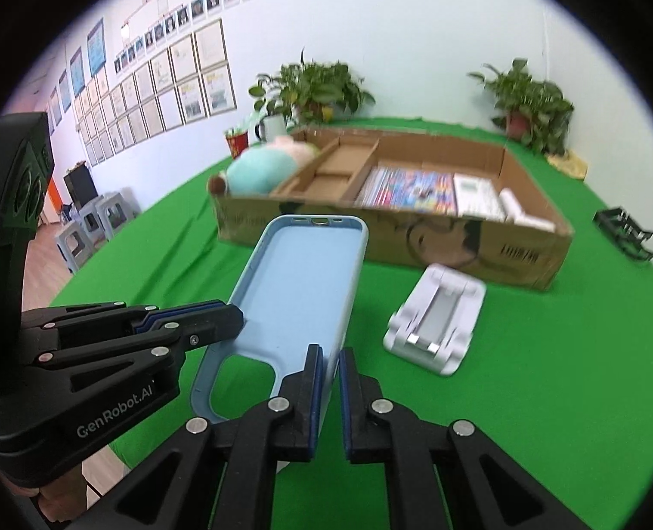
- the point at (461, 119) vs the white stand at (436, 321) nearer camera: the white stand at (436, 321)
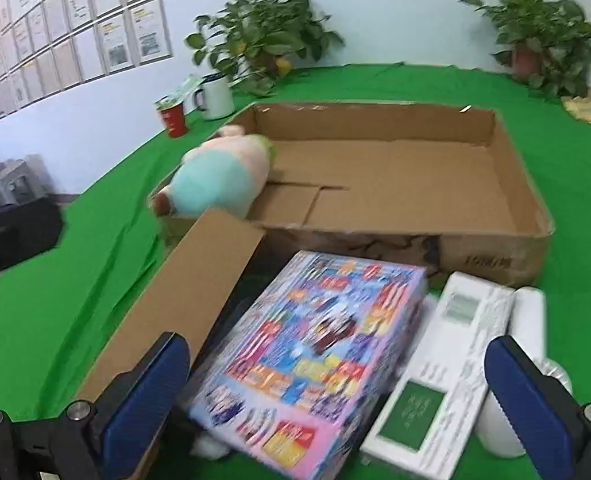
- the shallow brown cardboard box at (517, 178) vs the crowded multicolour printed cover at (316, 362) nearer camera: the crowded multicolour printed cover
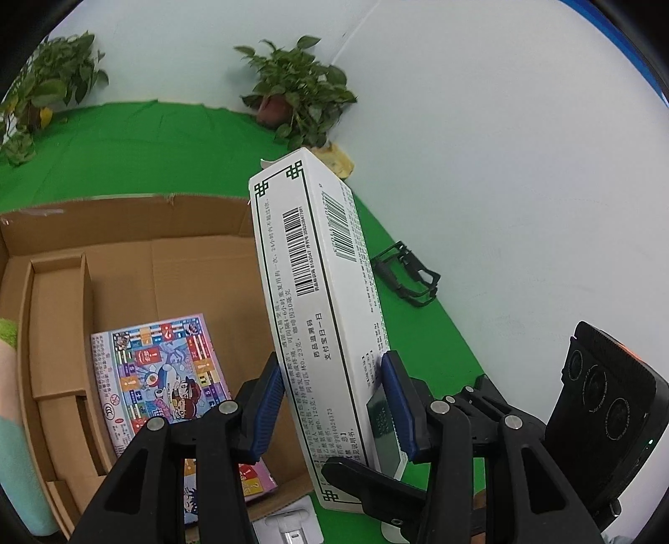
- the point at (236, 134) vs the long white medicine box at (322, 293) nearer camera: the long white medicine box at (322, 293)
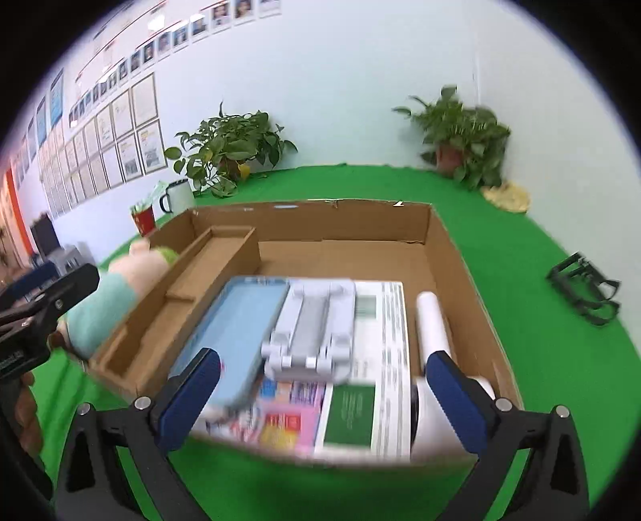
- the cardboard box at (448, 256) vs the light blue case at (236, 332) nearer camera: the light blue case
